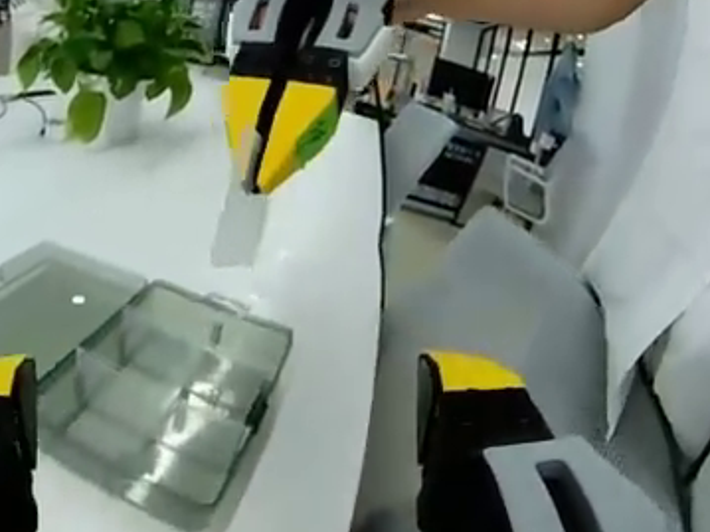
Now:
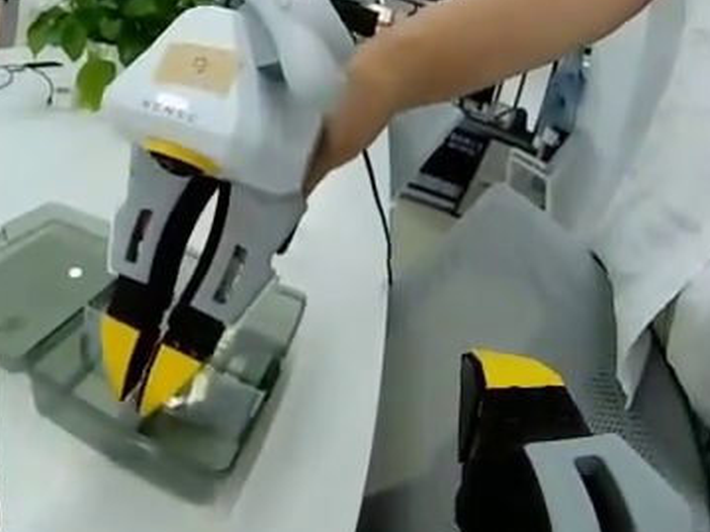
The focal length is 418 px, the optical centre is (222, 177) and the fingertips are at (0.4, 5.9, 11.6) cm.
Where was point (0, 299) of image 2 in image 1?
out of view
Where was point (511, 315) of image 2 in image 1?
[498, 344]
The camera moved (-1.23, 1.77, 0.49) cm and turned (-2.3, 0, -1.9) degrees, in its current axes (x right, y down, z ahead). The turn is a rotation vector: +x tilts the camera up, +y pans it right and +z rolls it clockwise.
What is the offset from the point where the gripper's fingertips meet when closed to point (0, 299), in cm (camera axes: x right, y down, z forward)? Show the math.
In image 1: out of view, so can't triangulate
Depth by eye ≈ 23.4 cm
Right of the camera ≈ -14.3 cm
Down from the camera ≈ 7.9 cm
Offset = (right, down, depth) - fingertips = (-14.3, 7.9, 23.4) - (0.4, 5.9, 11.6) = (-14.7, 2.0, 11.8) cm
Would closing now pinch that exact spot? no
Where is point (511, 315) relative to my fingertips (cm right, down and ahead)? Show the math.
In image 1: (498, 344)
Lens distortion: too large to triangulate
Depth by eye ≈ 23.1 cm
Right of the camera ≈ 20.4 cm
Down from the camera ≈ 9.7 cm
Offset = (right, down, depth) - fingertips = (20.4, 9.7, 23.1) - (0.4, 5.9, 11.6) = (20.0, 3.8, 11.5) cm
Would closing now pinch that exact spot? no
